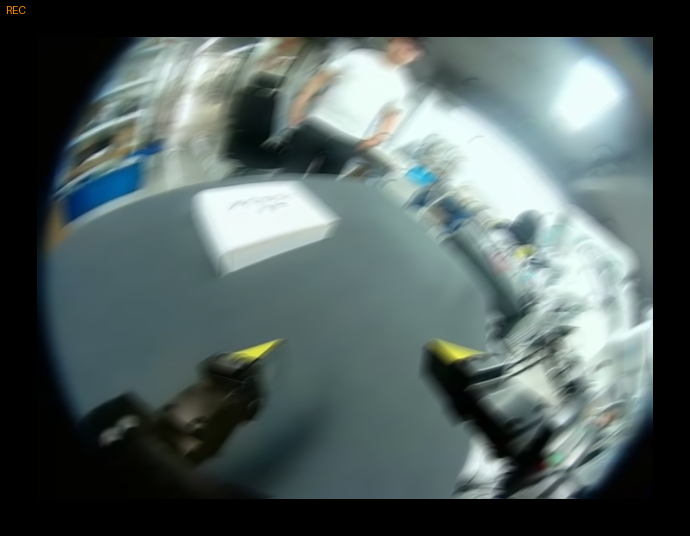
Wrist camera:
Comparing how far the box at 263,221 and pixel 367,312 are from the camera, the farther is pixel 367,312.
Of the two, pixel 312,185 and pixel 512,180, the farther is pixel 512,180.
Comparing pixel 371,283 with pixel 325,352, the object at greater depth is pixel 371,283.
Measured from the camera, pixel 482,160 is 325.5 centimeters away.
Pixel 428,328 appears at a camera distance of 34.7 centimeters.
